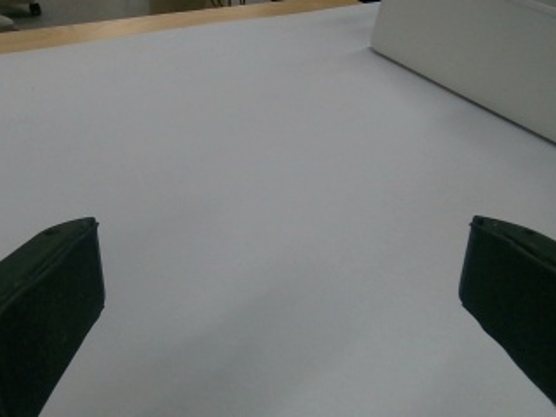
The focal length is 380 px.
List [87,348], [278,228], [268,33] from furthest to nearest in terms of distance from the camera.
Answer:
[268,33]
[278,228]
[87,348]

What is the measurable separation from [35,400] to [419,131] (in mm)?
333

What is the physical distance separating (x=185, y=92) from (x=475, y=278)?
0.906 ft

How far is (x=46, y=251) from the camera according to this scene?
6.9cm

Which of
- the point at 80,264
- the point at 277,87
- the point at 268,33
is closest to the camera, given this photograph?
the point at 80,264

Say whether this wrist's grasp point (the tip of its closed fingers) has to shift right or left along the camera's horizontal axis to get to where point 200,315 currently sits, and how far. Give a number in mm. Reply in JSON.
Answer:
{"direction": "left", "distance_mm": 35}

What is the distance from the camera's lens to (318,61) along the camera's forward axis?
40.4 centimetres

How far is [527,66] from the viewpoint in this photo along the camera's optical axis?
0.348 meters

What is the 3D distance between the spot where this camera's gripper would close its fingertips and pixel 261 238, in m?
0.101

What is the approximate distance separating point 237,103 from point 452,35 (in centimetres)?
22.5

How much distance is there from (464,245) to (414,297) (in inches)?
2.40

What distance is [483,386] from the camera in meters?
0.178

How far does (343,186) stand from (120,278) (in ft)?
0.508

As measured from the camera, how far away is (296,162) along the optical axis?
0.271 meters

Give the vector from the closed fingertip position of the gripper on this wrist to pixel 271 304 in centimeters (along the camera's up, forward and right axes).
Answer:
(-4.0, 7.1, -0.2)

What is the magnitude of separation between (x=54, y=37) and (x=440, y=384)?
1.487ft

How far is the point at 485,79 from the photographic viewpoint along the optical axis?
375 mm

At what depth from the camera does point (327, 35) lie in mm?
464

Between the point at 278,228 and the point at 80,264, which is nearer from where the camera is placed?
the point at 80,264

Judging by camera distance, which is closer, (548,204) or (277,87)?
(548,204)

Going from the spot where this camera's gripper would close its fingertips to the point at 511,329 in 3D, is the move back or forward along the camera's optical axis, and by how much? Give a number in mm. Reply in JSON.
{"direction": "back", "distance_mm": 31}

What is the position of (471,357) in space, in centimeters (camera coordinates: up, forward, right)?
(-7.1, 18.8, 9.1)

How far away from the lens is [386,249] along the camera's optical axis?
22.8 cm

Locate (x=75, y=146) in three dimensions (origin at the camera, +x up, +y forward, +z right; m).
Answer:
(0.041, 0.239, -0.135)

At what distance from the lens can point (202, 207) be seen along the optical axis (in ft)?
0.728

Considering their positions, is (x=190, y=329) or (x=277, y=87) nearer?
(x=190, y=329)

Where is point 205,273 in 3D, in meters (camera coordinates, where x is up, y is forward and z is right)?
(-0.033, 0.190, -0.037)
